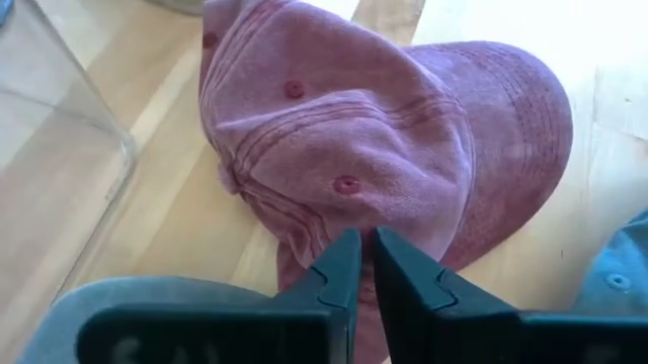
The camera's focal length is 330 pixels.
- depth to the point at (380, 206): 10.8 centimeters.
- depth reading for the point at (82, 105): 19.7 centimeters.
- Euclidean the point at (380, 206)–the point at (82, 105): 19.6 centimeters.
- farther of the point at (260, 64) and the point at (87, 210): The point at (87, 210).
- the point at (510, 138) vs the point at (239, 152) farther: The point at (510, 138).
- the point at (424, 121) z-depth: 13.3 centimeters.
